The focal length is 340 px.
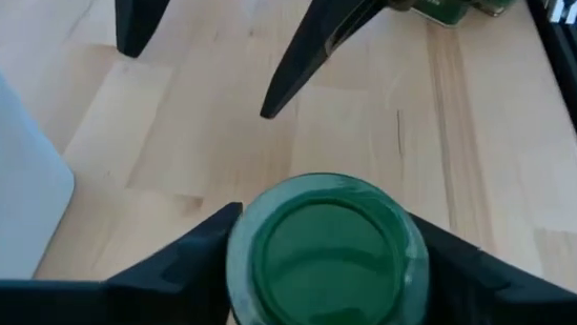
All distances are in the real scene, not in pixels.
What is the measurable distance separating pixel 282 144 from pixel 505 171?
13.9 centimetres

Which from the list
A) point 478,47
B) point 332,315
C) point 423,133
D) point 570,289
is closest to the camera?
point 332,315

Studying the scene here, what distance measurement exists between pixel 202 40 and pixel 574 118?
0.277 metres

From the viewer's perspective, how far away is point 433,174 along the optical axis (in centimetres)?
20.9

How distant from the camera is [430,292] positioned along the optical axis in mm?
72

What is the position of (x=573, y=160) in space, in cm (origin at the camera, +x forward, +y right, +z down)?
(21.9, 18.0, -0.1)

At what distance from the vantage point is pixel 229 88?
237mm

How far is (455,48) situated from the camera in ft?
0.878

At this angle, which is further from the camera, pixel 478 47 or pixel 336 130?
pixel 478 47

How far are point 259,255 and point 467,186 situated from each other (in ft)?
0.576

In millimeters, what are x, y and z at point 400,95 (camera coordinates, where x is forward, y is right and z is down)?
(241, 79, -47)

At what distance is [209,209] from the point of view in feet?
0.627

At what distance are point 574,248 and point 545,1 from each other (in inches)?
8.62

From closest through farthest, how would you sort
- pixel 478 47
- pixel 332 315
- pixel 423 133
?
pixel 332 315 < pixel 423 133 < pixel 478 47

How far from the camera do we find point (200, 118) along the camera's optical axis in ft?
0.733

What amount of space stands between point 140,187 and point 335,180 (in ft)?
0.494

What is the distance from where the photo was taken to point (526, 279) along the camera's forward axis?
62 mm

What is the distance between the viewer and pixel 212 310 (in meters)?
0.077

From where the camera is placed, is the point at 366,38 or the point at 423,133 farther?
the point at 366,38

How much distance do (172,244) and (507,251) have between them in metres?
0.185

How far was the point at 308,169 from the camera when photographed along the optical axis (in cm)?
20.7

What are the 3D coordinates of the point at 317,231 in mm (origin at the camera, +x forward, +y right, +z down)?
(75, 6, 15)

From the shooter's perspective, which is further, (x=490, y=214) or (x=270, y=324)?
(x=490, y=214)
